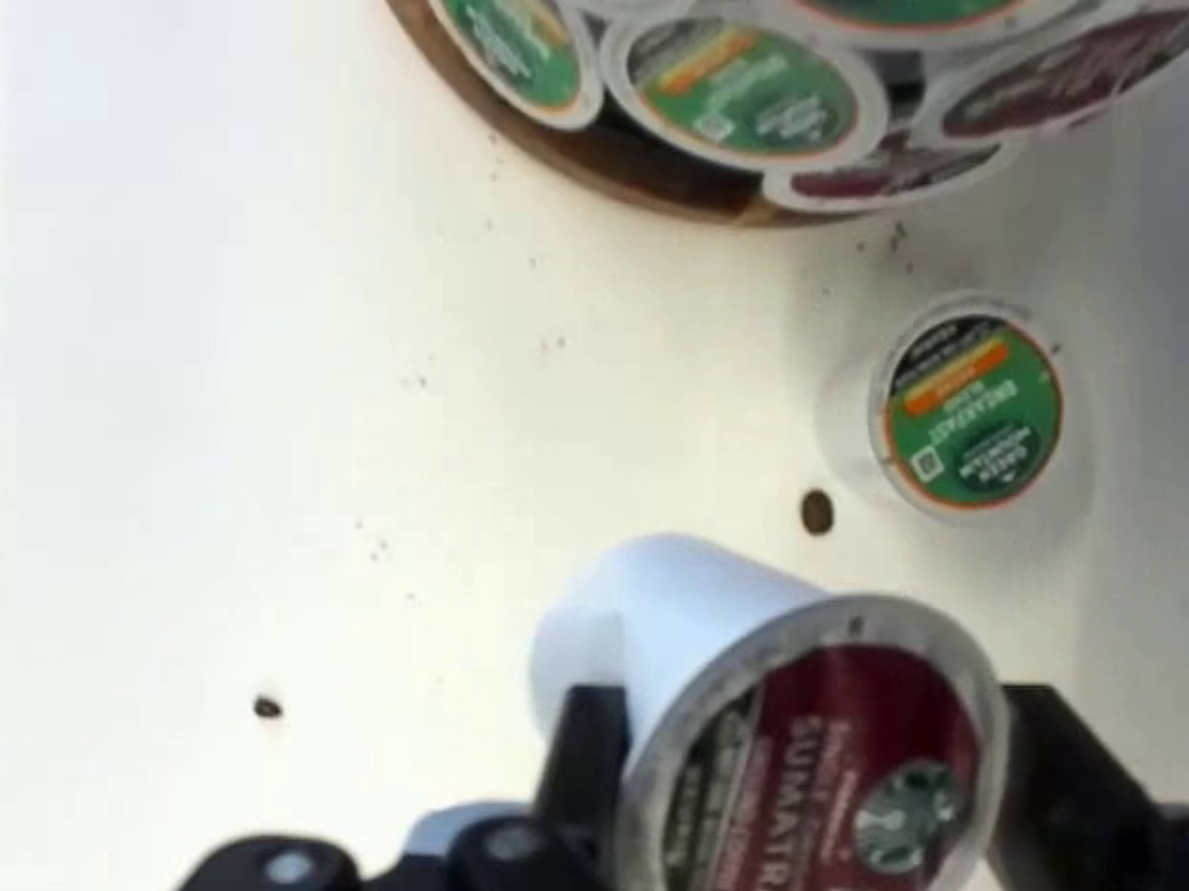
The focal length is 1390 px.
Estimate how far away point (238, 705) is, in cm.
31.2
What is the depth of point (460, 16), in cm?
27.4
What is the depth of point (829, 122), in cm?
23.7
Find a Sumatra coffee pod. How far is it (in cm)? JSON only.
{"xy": [815, 701], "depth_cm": 15.0}
